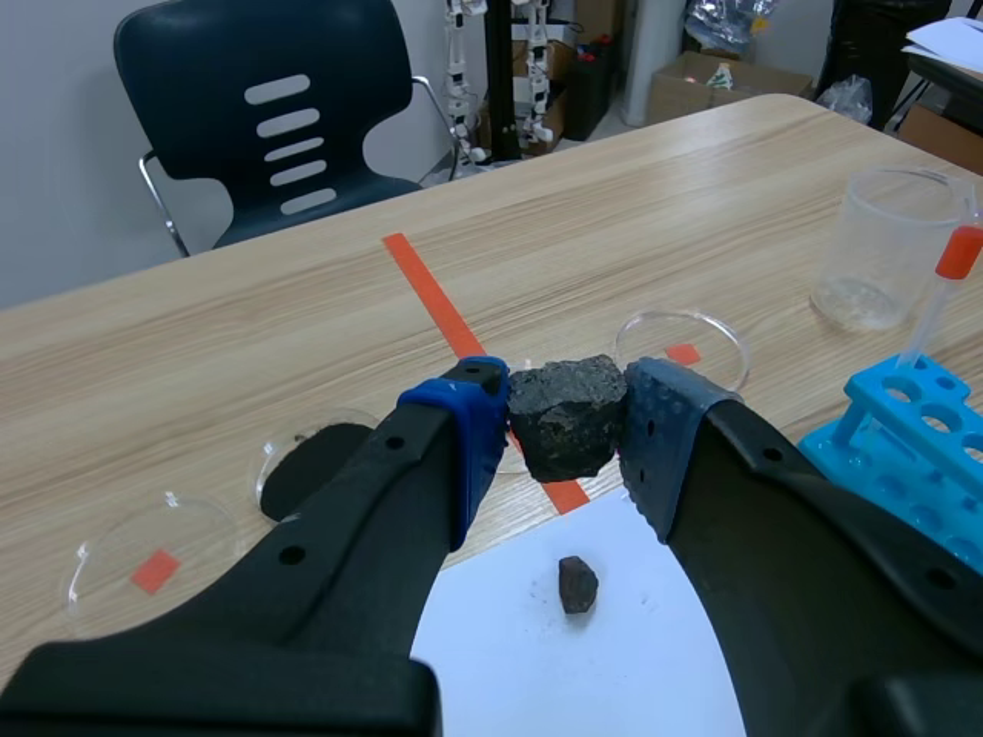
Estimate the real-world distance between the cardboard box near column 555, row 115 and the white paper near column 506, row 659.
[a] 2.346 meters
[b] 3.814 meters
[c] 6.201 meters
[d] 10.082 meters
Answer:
[a] 2.346 meters
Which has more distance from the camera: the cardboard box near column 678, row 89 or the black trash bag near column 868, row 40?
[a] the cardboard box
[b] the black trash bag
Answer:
[a] the cardboard box
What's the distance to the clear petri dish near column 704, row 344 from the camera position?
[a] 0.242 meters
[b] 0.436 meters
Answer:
[b] 0.436 meters
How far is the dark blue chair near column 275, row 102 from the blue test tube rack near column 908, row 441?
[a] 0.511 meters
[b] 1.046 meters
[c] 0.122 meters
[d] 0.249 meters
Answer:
[b] 1.046 meters
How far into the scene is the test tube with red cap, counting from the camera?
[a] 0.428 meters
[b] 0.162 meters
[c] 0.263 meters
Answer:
[c] 0.263 meters
